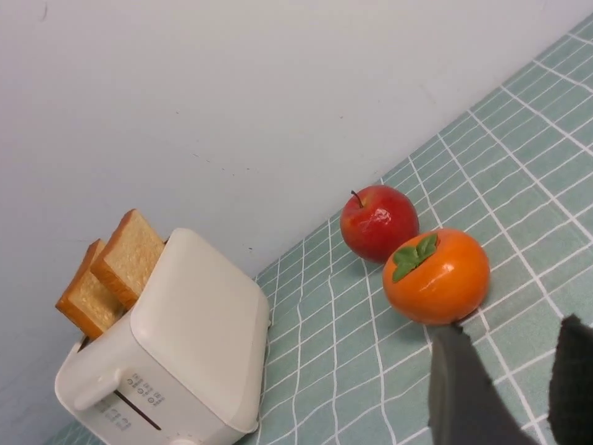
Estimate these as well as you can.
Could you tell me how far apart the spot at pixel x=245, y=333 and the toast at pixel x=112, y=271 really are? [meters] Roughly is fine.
0.16
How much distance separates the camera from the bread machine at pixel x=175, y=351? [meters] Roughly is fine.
0.49
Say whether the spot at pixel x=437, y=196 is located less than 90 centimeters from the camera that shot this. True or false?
True.
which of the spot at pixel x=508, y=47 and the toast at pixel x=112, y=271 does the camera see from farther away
spot at pixel x=508, y=47
